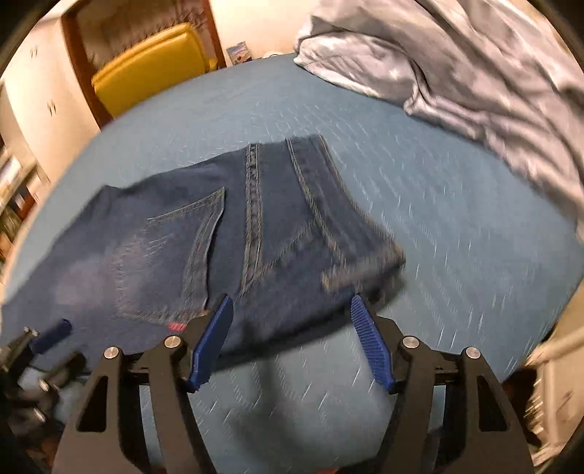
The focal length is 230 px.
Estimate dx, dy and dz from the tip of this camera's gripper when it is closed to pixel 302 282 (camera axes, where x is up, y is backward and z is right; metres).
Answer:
(0.011, -0.011, 0.004)

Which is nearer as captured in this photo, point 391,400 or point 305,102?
point 391,400

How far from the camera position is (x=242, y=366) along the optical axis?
5.31 inches

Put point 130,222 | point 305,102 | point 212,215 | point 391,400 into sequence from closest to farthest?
point 391,400 < point 212,215 < point 130,222 < point 305,102

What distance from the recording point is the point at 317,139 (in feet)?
0.715

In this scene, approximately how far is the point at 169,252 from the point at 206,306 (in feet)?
0.262

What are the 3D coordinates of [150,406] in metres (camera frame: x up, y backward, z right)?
(-0.132, -0.116, -0.114)

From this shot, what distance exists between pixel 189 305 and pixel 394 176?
0.240 metres

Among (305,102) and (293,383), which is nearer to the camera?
(293,383)

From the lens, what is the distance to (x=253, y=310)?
13.7 cm

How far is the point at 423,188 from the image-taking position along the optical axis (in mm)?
213

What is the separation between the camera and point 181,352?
0.210 ft

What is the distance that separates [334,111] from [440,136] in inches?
7.60

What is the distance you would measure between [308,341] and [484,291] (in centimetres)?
15.3

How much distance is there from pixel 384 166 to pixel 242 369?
251 millimetres

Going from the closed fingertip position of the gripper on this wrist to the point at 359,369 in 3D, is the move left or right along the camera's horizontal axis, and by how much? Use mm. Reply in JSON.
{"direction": "right", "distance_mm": 42}

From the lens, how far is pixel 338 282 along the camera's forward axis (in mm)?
134

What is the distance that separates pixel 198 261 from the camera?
0.170 m

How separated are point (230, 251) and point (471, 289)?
19.8 centimetres

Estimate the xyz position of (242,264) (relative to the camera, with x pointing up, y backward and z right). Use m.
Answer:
(-0.016, -0.157, -0.036)

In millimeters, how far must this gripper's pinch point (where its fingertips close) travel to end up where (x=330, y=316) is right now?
35

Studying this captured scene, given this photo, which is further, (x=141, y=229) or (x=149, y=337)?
(x=141, y=229)

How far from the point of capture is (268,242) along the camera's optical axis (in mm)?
161

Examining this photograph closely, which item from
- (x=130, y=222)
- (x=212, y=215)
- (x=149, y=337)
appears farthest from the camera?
(x=130, y=222)

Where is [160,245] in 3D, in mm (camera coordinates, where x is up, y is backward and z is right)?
(-4, -199, -134)

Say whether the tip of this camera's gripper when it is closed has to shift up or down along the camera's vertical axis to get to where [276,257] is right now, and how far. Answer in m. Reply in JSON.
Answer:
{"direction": "up", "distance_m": 0.026}

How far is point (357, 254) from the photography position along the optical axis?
14.0 cm
